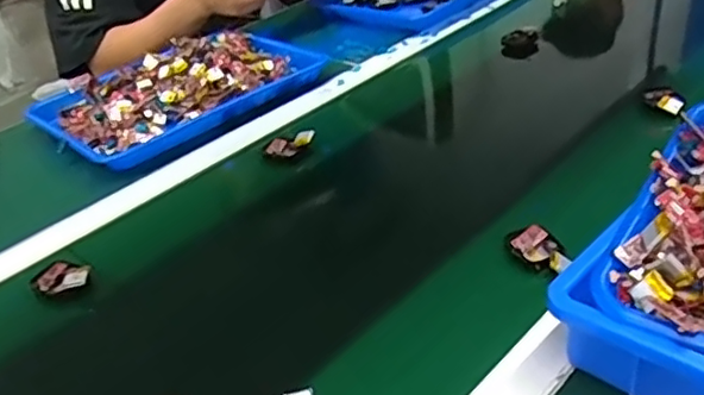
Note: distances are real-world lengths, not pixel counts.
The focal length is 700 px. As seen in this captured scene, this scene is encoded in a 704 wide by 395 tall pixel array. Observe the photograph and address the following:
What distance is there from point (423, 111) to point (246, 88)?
1785 mm

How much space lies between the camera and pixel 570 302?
0.423 metres

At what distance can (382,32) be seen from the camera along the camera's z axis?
1.002 m

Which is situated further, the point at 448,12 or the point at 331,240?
the point at 331,240

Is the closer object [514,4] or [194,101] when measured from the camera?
[194,101]

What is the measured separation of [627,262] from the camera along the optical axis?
1.420 feet

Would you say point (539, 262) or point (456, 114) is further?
point (456, 114)

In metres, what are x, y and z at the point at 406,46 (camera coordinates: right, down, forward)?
(0.075, -0.208, 0.967)

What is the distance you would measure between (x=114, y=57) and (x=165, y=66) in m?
0.222

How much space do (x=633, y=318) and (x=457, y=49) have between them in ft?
6.854

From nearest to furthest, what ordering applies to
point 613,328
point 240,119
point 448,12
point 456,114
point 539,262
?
point 613,328 → point 539,262 → point 240,119 → point 448,12 → point 456,114

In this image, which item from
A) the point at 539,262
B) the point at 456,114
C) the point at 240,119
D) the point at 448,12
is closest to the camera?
the point at 539,262

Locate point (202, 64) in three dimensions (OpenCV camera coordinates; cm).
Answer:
(-19.1, -17.0, 89.5)

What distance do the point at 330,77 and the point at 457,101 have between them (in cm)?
168.6

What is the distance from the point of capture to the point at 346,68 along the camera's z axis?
923 millimetres

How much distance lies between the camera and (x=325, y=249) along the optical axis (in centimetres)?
270.2

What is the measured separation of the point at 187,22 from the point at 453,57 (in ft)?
5.011

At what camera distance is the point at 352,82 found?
2.938 ft

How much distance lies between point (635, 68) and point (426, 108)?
0.940 metres

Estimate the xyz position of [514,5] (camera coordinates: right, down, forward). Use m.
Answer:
(0.257, -0.304, 1.104)

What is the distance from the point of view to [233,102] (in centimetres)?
83.5

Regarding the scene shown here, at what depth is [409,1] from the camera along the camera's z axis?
1104 millimetres

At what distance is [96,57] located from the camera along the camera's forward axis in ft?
3.613
